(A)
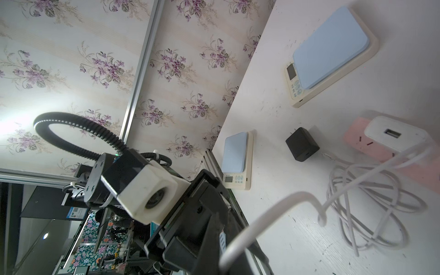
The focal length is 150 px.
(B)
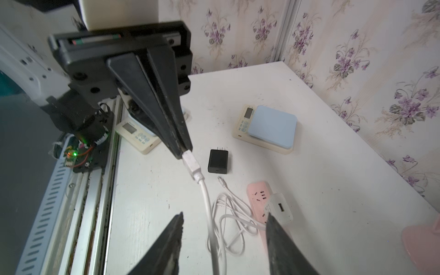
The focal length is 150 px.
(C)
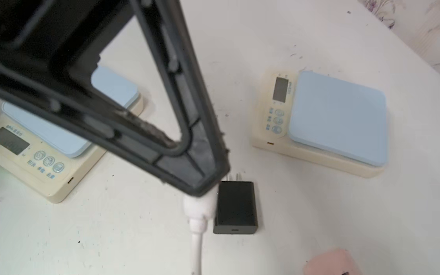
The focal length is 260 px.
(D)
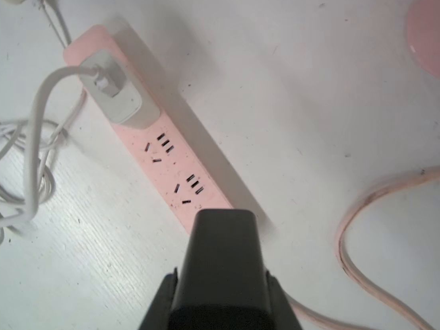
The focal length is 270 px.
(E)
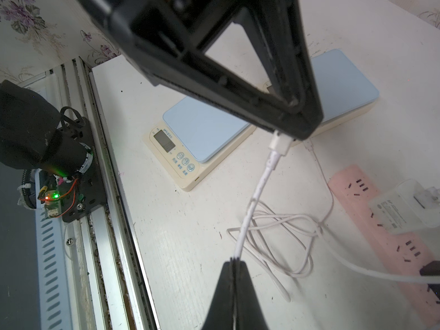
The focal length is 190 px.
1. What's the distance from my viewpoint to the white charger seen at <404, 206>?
Roughly 7.2 inches
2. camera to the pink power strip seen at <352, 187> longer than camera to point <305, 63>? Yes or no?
Yes
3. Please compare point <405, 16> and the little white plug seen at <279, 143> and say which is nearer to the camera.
The little white plug seen at <279, 143>
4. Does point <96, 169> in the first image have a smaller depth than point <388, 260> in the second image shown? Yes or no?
Yes
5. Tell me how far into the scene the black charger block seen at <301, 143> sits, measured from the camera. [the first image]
Roughly 12.6 inches
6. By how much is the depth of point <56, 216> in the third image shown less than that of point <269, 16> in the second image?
15.0 inches
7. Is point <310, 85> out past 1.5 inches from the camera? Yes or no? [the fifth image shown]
Yes
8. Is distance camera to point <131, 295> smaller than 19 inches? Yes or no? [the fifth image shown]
Yes
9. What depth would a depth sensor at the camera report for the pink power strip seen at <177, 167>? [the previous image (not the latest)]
Roughly 9.2 inches
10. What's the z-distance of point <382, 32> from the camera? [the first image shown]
Roughly 10.6 inches
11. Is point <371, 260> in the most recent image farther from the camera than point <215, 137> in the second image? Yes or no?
No
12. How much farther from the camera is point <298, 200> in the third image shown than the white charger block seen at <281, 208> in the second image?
2.4 inches
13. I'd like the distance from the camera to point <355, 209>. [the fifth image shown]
Roughly 9.3 inches
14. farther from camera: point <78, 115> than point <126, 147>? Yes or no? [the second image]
No
